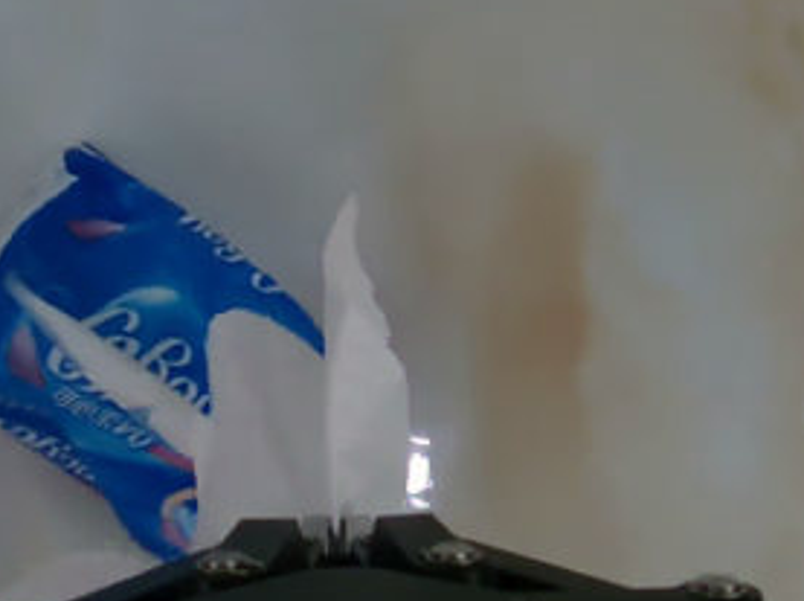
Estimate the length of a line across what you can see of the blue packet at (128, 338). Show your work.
Physical span ≈ 10.3 cm
Edges: (46, 457), (208, 226)
Apparent span = √((208 - 46)² + (457 - 226)²) = 282 px
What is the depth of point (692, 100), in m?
0.472
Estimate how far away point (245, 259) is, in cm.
45.1
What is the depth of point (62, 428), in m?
0.437
